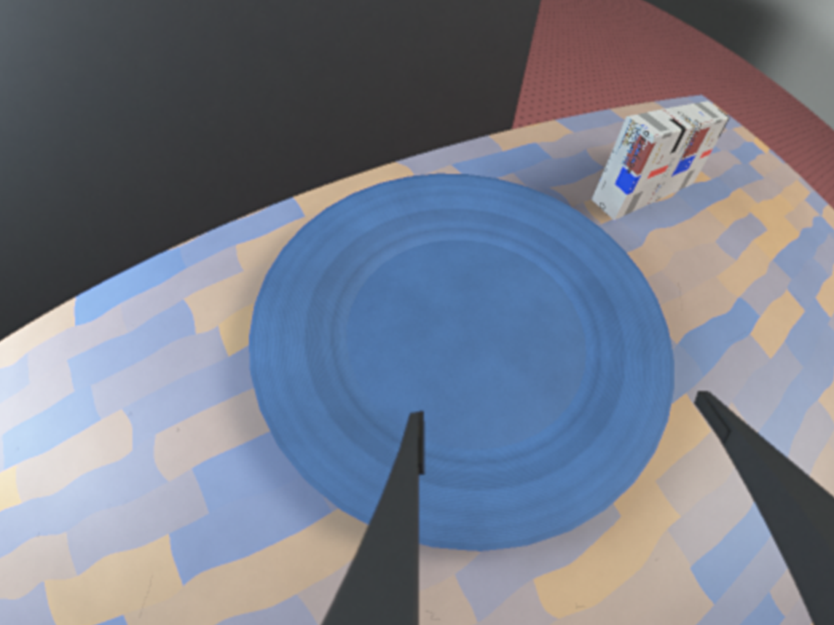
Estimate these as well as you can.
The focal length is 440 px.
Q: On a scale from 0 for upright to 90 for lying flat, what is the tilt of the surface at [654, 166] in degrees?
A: 0
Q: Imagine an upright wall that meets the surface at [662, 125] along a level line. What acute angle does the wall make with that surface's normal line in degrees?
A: 2
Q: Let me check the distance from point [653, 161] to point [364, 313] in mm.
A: 218
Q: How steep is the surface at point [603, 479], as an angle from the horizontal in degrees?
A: 16
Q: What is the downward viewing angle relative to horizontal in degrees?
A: 56
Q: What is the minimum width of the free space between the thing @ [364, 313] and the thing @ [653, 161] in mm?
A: 38
